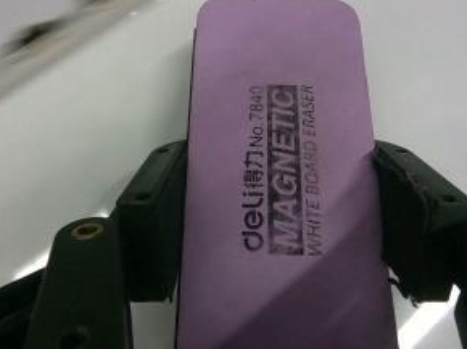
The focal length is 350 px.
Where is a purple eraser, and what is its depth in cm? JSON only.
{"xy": [285, 287], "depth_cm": 7.6}
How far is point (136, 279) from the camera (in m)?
0.071
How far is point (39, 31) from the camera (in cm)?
14.2
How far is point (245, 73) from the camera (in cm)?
9.2
